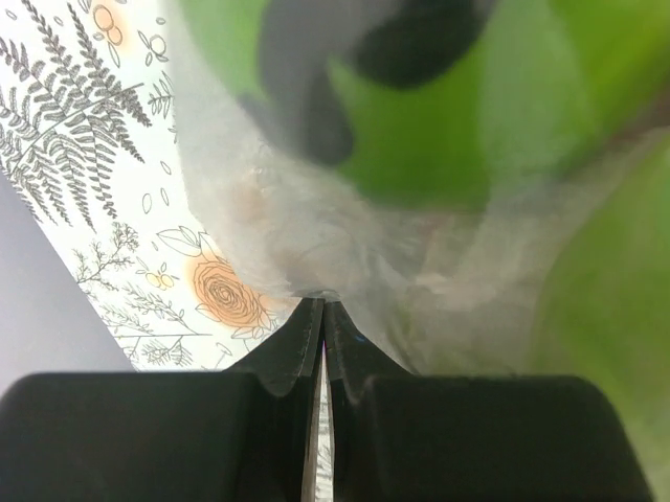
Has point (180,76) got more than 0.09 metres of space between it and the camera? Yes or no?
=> Yes
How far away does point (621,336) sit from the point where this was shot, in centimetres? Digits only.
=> 14.1
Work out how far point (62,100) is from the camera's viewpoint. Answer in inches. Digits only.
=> 7.0
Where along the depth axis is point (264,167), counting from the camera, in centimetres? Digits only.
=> 16.0
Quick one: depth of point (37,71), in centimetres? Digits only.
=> 17.5
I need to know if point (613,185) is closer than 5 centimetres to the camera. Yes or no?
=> No
